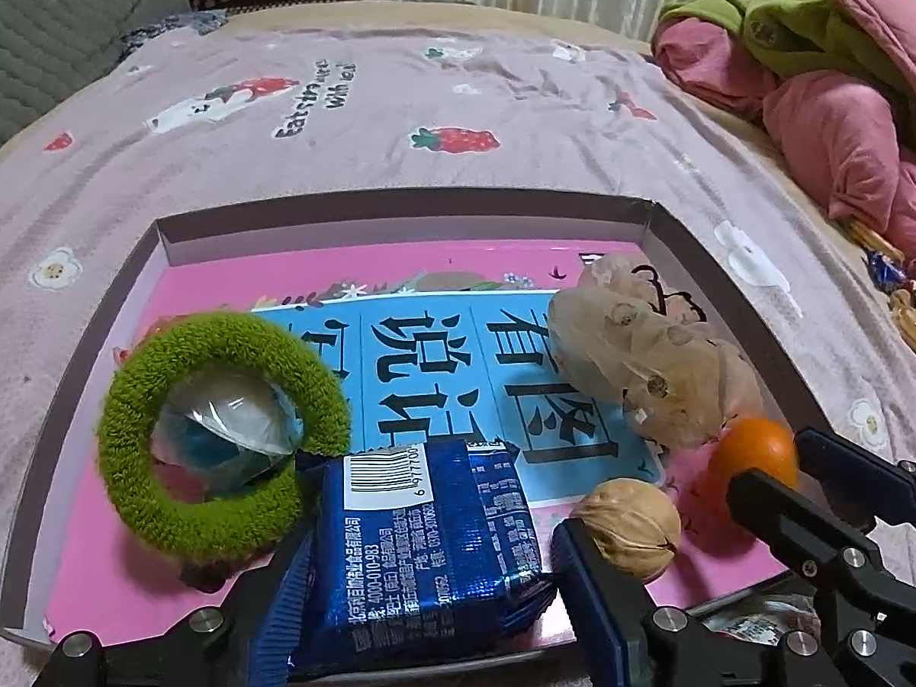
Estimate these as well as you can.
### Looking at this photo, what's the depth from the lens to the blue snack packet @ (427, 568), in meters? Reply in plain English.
Looking through the camera, the blue snack packet @ (427, 568) is about 0.10 m away.

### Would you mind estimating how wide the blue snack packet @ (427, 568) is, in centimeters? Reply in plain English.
The breadth of the blue snack packet @ (427, 568) is about 5 cm.

